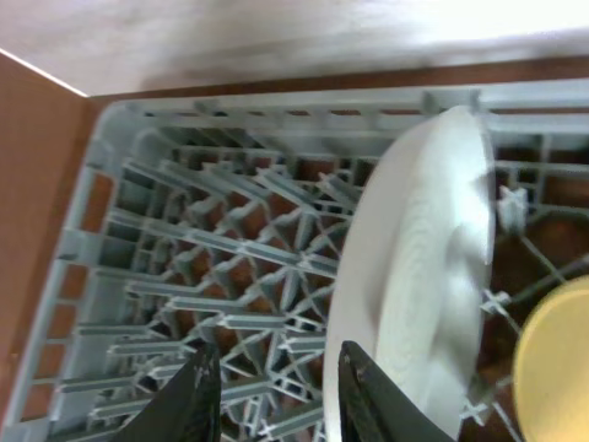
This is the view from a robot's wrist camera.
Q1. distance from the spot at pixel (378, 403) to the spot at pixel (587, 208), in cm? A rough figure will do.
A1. The distance is about 26 centimeters.

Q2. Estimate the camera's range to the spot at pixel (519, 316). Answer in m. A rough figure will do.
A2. 0.26 meters or so.

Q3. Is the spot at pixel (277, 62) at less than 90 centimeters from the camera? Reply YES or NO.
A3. YES

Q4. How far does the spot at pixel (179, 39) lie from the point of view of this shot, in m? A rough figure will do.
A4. About 0.39 meters from the camera.

